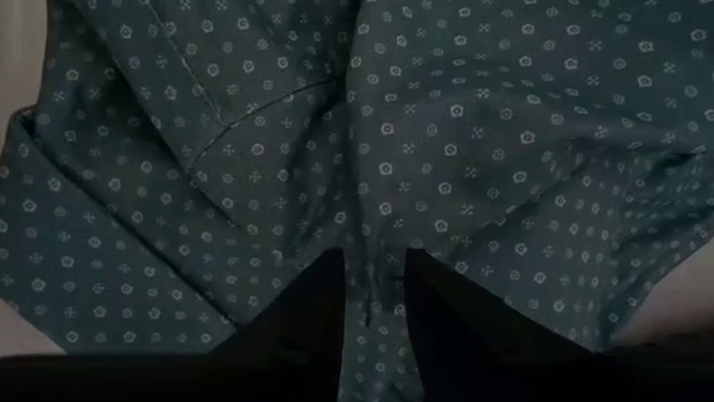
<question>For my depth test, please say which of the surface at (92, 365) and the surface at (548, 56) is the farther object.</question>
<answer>the surface at (548, 56)</answer>
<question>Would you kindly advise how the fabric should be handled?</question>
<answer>Pinch a fold gently and lift it slowly so that it doesn't snag or bunch up further.</answer>
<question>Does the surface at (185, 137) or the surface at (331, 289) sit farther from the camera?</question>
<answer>the surface at (185, 137)</answer>
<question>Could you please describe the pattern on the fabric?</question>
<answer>It has small, light-coloured flower-like and cross-like motifs scattered over a dark blue-green background.</answer>
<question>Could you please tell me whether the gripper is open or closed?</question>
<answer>It is open.</answer>
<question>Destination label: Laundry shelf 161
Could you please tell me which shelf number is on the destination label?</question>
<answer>Laundry shelf 161</answer>
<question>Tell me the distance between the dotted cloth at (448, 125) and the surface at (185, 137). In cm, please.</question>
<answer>about 8.8 centimetres</answer>
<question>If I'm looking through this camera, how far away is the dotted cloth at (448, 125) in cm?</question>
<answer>about 14.8 centimetres</answer>
